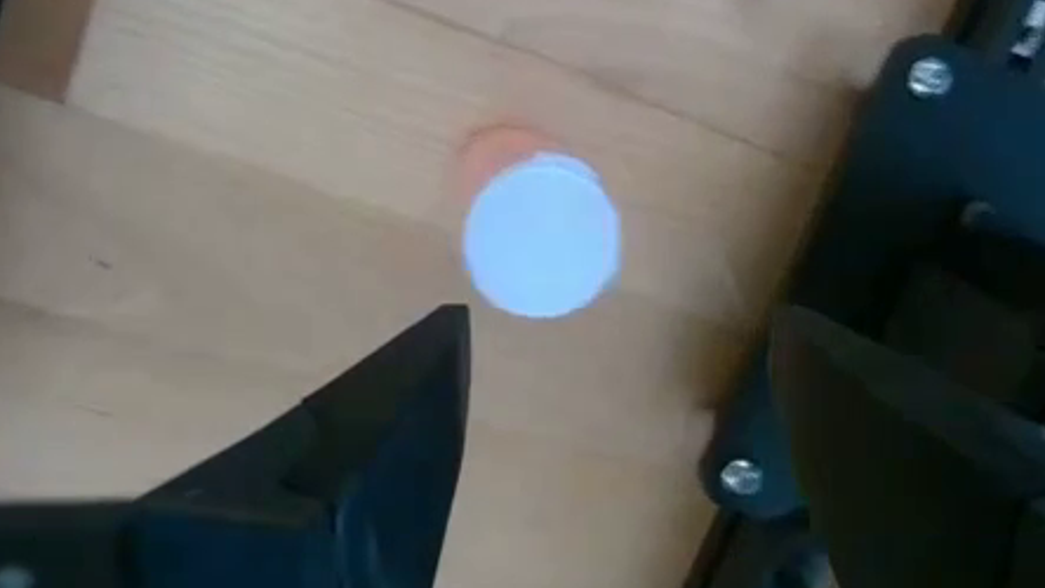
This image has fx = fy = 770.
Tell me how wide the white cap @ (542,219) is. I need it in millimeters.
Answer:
Probably around 26mm.
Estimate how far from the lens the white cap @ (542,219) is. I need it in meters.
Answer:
Roughly 0.129m from the viewpoint.
